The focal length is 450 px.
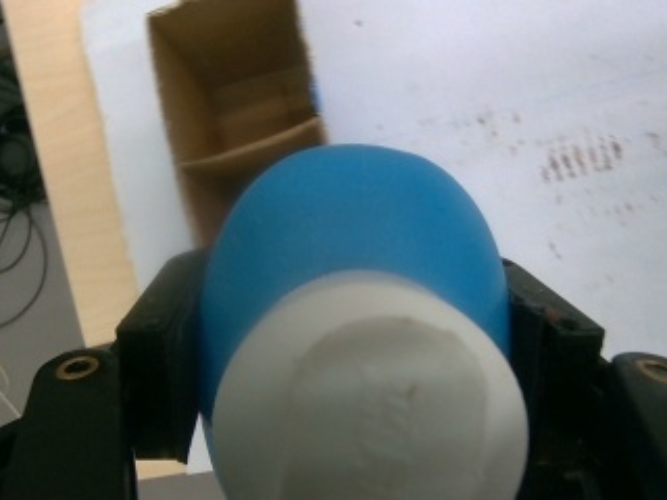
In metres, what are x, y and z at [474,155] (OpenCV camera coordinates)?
(0.133, -0.091, 0.446)

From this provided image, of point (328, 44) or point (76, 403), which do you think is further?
point (328, 44)

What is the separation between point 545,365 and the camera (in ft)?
0.25

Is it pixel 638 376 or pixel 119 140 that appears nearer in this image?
pixel 638 376

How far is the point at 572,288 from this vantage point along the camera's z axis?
1.486 ft

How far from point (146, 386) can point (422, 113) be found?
0.42 m

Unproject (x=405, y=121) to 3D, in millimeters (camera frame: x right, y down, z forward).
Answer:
(68, -124, 445)

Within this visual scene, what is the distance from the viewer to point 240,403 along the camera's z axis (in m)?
0.06

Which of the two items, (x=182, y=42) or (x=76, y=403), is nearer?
(x=76, y=403)

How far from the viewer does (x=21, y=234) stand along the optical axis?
1.11m

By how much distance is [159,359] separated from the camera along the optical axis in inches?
2.67

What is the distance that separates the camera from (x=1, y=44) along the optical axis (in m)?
1.04

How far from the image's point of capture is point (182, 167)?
0.28m

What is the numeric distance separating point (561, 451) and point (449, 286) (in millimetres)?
34

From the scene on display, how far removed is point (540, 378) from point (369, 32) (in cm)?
43.0

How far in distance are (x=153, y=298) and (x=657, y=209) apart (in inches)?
19.61

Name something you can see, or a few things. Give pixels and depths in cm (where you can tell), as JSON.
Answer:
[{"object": "white cap", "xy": [372, 401], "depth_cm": 5.4}, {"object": "bottle", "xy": [351, 236]}]

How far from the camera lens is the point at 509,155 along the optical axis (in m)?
0.45
